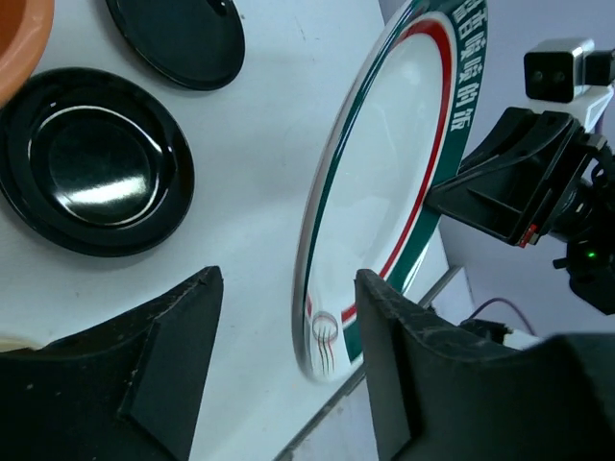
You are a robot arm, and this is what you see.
Query: Would you say point (234, 207) is behind point (49, 305), depth-wise, from the camera's view?
Result: yes
Query: For this image, is point (476, 383) less than 11 centimeters away from the camera?
Result: yes
Query: If I'm looking through this camera, how far away is point (146, 320)? No need to be exact. Answer in a sentence.
Result: Point (146, 320) sits about 9 centimeters away.
